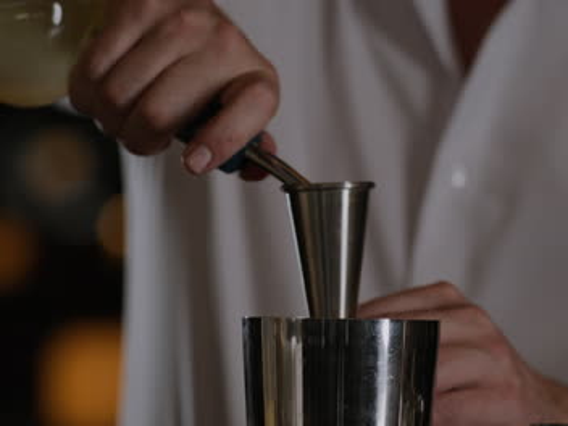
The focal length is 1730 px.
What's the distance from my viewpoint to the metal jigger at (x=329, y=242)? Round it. 78 cm
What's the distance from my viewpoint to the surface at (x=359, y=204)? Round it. 78 cm
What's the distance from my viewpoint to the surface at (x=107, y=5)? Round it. 92 cm
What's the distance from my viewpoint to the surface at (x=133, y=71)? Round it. 88 cm
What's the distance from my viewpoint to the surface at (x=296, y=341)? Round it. 69 cm
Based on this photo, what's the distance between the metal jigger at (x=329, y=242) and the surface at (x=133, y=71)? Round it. 17 cm
